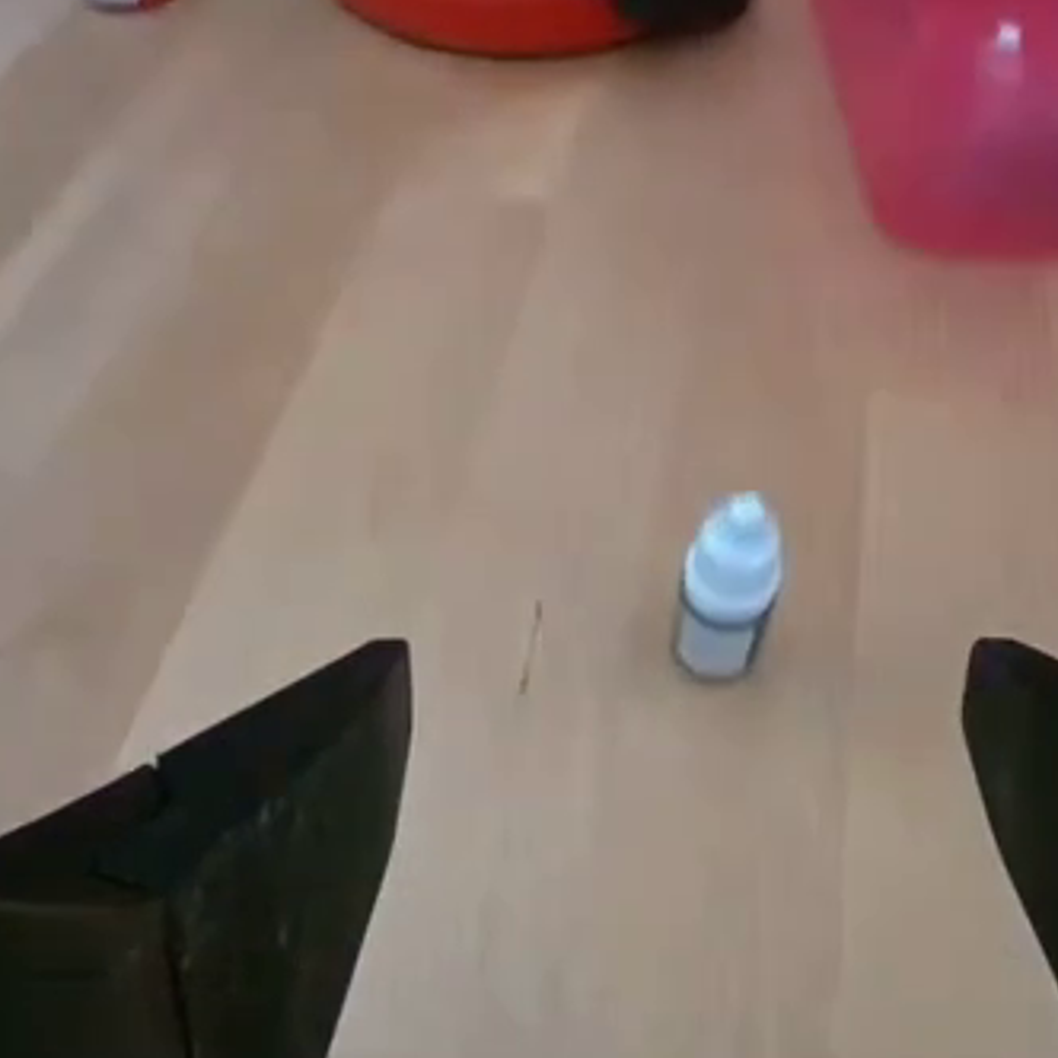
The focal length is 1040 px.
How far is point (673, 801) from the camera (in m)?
0.20
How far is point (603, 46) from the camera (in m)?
0.34
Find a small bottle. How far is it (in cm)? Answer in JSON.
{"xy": [737, 549], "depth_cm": 18.3}
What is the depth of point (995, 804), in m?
0.10
